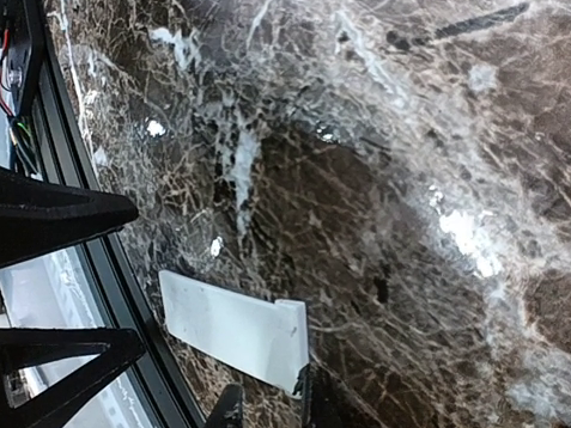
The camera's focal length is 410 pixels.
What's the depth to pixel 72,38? 17.4 centimetres
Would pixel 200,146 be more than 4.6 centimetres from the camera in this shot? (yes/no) Yes
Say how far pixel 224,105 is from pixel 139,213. 6.2 centimetres
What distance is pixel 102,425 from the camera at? 23.9 centimetres
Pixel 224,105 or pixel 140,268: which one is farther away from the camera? Pixel 140,268
